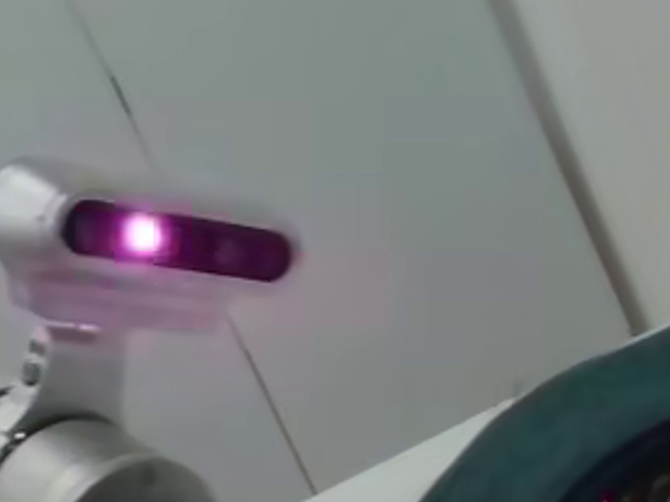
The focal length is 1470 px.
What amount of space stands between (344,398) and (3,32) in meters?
0.509

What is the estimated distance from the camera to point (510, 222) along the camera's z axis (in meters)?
1.500

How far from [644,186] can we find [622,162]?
1.26 inches

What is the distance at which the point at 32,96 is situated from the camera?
57.22 inches

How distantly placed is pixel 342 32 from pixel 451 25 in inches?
4.23

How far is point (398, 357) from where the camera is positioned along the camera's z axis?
152.7 cm

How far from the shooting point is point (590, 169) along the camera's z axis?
4.682 ft

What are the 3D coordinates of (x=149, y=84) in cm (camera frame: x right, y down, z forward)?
(-18.4, -16.6, 145.6)

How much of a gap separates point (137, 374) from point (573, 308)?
0.452 meters

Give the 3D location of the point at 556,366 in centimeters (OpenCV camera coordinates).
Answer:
(22.7, 11.9, 153.6)

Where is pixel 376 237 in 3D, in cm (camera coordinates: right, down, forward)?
(4.2, -1.4, 149.9)

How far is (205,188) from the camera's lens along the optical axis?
1.482 meters

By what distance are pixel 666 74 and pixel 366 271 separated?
0.479 meters

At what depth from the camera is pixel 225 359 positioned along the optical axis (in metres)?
1.519

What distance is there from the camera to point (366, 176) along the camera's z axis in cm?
148.4

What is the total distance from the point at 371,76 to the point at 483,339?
0.296 meters

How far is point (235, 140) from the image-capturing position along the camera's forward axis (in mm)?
1472

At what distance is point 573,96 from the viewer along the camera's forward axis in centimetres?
137.3
